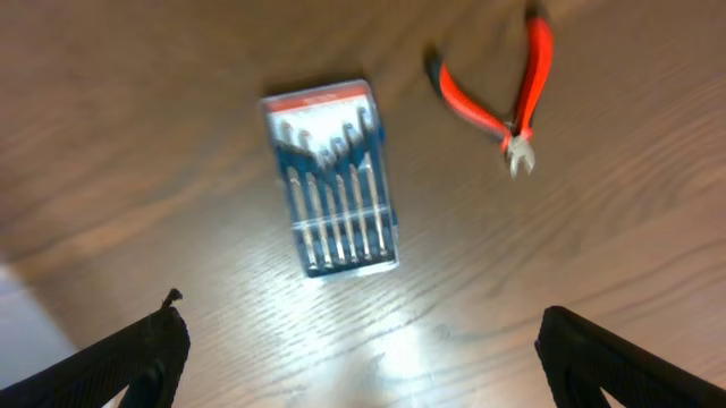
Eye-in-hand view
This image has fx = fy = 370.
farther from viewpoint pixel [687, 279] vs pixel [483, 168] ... pixel [687, 279]
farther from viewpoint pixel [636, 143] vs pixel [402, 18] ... pixel [636, 143]
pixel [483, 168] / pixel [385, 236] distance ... 0.088 m
